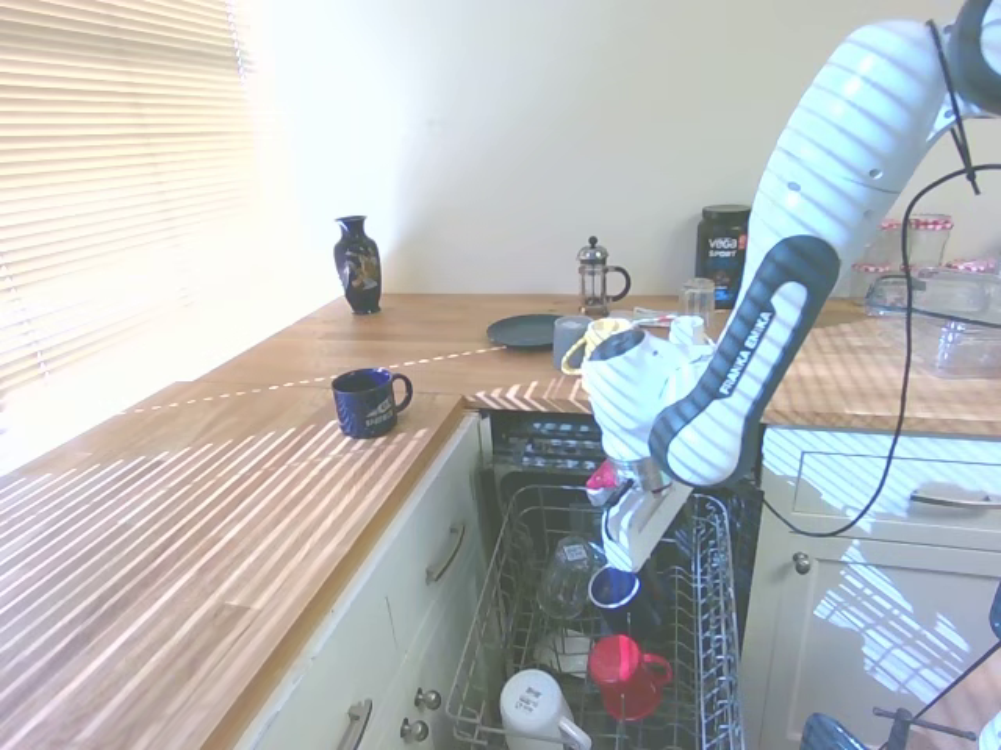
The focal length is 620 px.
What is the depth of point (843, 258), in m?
0.51
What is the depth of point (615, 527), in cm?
70.4
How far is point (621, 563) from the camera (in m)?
0.72
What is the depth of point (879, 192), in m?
0.50
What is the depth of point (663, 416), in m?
0.60
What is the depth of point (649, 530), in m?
0.73
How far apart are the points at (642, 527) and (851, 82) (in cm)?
48.6
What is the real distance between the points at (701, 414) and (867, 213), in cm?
21.3
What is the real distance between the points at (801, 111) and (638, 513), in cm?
43.6
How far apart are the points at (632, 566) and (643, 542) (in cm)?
3.1
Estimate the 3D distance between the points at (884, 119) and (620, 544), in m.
0.48
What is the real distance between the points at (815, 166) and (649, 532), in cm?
43.0
